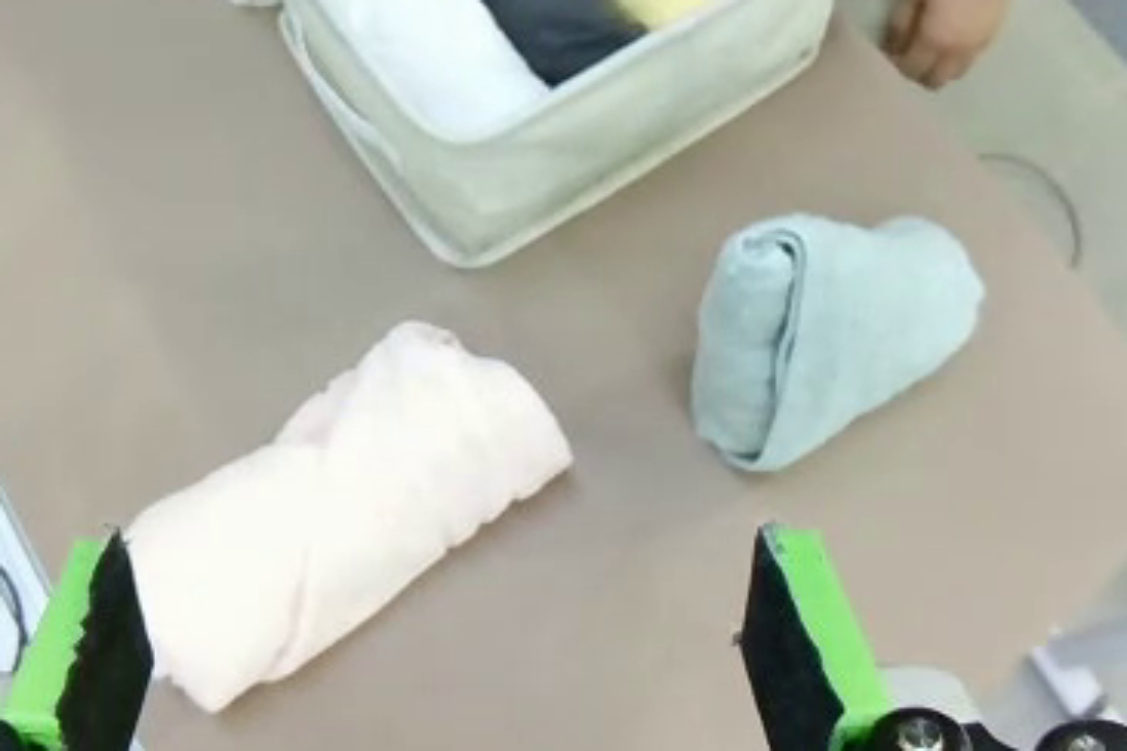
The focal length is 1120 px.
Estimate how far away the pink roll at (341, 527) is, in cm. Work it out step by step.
Real size ≈ 9.4 cm
Endpoints: (277, 439), (393, 598)
Size in pixels = √((393 − 277)² + (598 − 439)²) = 197 px
Depth = focal length × real size / size in pixels = 1120 × 9.4 / 197 = 53.4 cm
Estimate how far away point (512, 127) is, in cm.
51.0
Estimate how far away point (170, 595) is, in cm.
48.3
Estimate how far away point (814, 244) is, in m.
0.425
